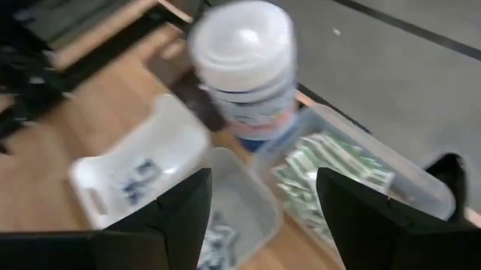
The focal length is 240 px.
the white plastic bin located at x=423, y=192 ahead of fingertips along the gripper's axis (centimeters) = 15.2
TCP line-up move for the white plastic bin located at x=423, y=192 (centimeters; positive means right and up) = 20.4, -11.1
